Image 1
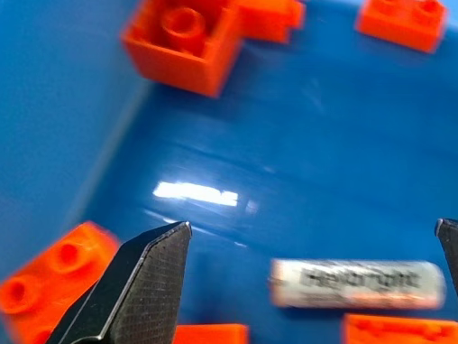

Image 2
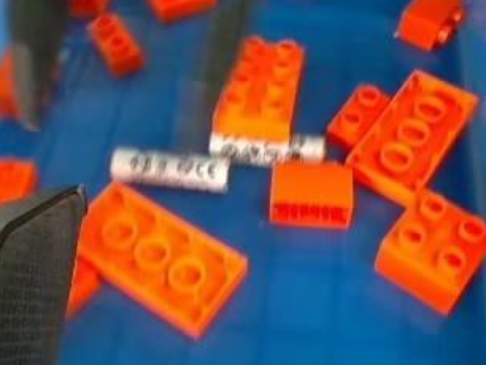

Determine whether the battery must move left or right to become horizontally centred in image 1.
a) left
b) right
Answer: a
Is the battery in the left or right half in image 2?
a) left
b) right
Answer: a
